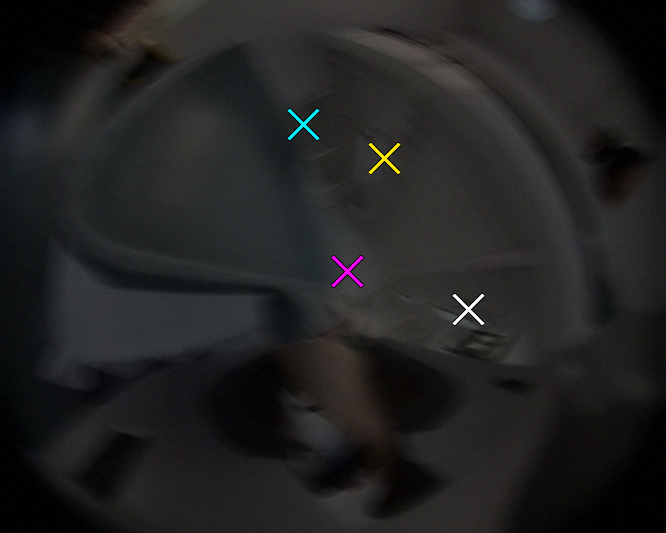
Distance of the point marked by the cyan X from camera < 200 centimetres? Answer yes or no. No.
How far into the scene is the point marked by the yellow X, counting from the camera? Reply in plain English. Around 252 centimetres.
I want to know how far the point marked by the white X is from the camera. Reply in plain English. About 217 centimetres from the camera.
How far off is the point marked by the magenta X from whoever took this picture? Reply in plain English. Maybe 586 centimetres.
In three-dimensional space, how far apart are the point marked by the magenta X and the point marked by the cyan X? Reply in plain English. Looks like 472 centimetres.
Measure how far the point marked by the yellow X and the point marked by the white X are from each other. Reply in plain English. I'd say 312 centimetres.
